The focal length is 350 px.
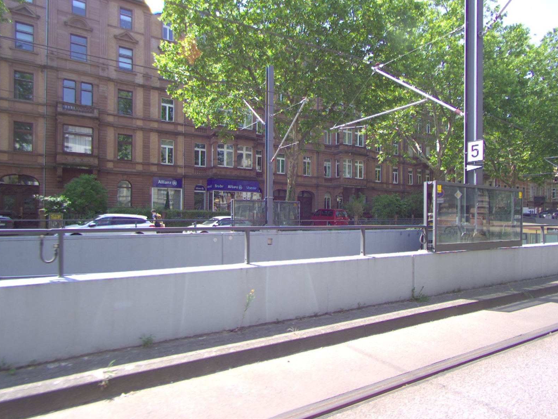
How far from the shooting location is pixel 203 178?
32571 millimetres

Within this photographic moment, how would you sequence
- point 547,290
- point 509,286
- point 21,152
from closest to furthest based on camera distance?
point 509,286 < point 547,290 < point 21,152

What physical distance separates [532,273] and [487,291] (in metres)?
2.64

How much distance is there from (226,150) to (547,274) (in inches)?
1141

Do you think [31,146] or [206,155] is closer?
[31,146]

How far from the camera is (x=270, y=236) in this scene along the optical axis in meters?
13.6

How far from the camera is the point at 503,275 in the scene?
7.34m

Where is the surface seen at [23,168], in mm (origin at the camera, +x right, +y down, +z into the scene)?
(-19085, -2977, 25246)

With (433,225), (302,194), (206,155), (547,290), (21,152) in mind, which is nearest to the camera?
(433,225)

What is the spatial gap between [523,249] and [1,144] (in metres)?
31.1

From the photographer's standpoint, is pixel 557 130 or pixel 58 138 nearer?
pixel 58 138

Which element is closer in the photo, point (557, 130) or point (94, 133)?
point (94, 133)

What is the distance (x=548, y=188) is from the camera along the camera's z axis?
72926 mm

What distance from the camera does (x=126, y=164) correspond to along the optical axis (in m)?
29.1

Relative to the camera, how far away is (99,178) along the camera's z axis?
27799mm

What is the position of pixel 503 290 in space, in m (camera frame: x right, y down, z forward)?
(4.08, 1.42, 6.43)

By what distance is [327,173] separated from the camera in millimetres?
41350

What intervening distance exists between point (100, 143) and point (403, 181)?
37.8 meters

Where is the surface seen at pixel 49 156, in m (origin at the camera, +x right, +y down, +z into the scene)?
(-17.61, -3.87, 25.97)

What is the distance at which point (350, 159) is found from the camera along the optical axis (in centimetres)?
4160

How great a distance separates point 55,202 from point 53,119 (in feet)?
27.7

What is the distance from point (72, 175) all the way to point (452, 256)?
28.6 m

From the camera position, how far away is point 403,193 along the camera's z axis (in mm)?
41287
